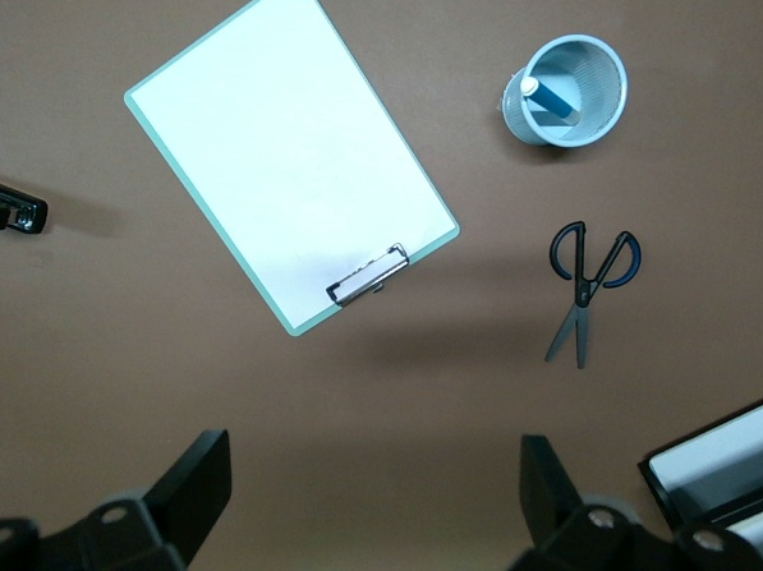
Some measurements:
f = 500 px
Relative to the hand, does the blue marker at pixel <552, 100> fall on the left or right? Should be right.
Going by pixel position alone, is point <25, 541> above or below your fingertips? Point <25, 541> appears below the fingertips in the picture.
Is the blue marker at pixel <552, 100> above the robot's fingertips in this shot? Yes.
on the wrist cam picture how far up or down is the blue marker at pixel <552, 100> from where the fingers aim Move 6.9 inches up.
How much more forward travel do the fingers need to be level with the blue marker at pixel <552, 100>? Roughly 11.8 inches.
